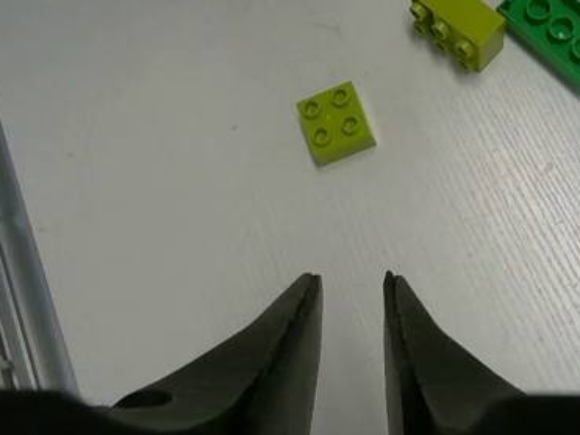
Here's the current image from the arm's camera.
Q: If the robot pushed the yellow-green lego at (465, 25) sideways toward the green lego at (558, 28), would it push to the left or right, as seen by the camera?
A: right
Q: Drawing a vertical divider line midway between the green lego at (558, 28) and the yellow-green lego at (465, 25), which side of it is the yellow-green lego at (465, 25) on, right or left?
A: left
